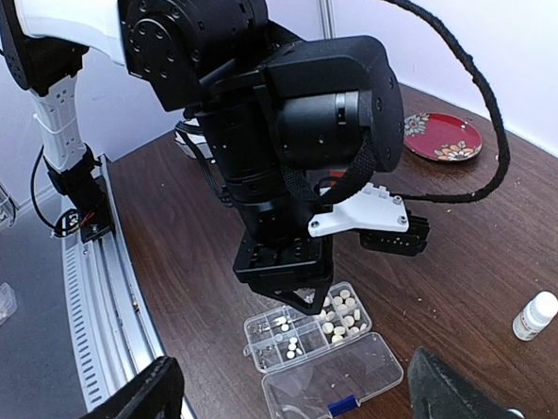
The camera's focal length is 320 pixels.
In camera coordinates, the surface at (315, 360) has a depth of 30 cm.
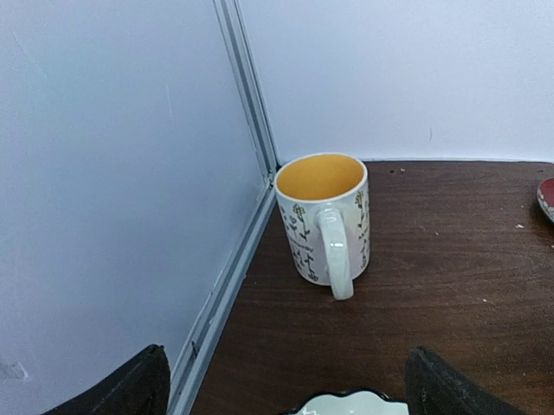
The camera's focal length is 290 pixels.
In camera coordinates, the surface at (76, 172) has a depth of 20 cm.
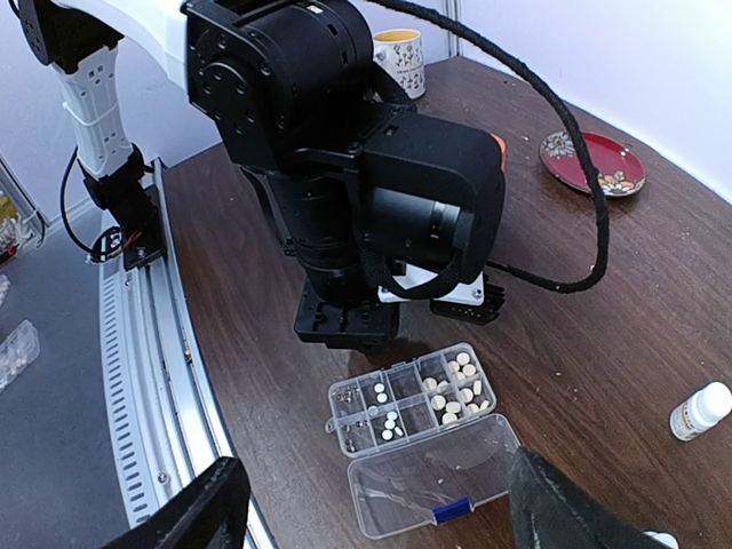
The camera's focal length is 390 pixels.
In camera coordinates, the surface at (111, 111) has a depth of 34 cm.
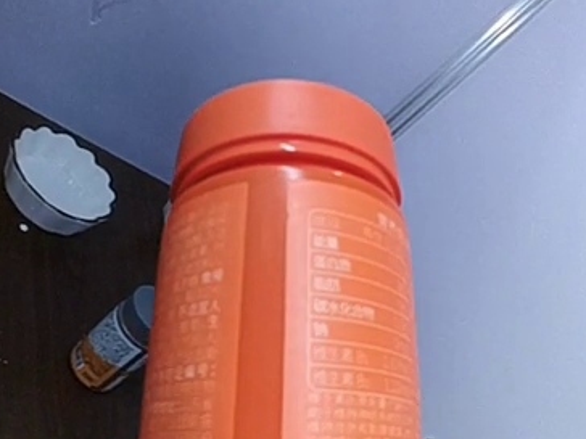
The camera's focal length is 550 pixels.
In camera coordinates, the surface at (317, 278) has a depth of 8 cm.
